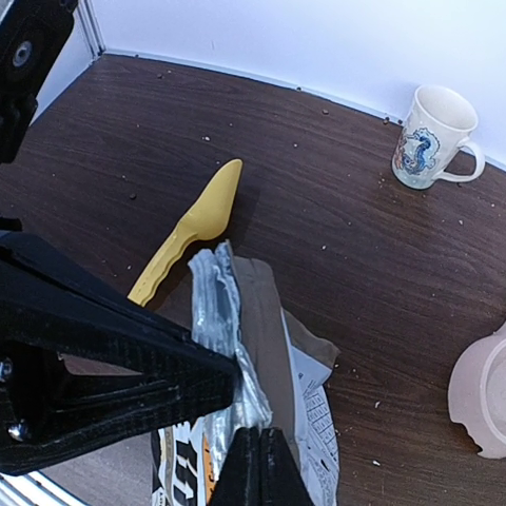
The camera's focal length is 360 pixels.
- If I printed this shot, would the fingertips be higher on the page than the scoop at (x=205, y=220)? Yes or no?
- No.
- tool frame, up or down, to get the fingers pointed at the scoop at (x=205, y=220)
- Down.
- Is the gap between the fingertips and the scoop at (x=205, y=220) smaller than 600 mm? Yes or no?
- Yes.
